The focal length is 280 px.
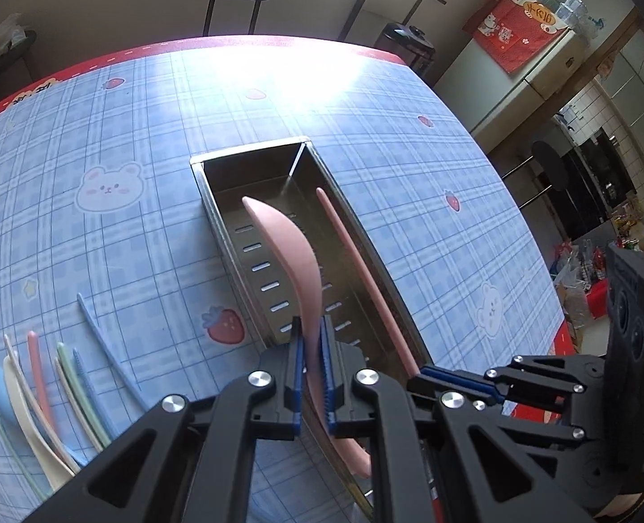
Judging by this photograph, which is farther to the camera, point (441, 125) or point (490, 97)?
point (490, 97)

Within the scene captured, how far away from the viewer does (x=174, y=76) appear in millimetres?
241

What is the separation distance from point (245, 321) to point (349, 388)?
12.1 centimetres

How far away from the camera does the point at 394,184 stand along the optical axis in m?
0.288

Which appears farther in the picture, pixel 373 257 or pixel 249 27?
pixel 249 27

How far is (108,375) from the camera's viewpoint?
0.130 metres

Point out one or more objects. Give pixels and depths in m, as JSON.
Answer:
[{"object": "pink spoon", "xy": [287, 243], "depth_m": 0.107}, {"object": "metal tray", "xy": [219, 220], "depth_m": 0.158}, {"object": "chopstick", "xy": [366, 274], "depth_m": 0.184}]

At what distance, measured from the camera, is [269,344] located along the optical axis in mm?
145

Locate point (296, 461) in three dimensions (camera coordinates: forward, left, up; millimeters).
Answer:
(155, 16, -139)

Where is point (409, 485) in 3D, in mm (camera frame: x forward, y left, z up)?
(40, -18, -45)

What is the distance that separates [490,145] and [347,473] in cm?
218.9

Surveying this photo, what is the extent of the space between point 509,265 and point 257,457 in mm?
378

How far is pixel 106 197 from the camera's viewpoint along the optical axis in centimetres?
17.0

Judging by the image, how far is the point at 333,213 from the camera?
20.0cm

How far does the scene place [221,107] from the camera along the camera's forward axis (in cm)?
24.6

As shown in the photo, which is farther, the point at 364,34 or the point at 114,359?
the point at 364,34

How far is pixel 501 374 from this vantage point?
0.131 meters

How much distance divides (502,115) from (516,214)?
1423mm
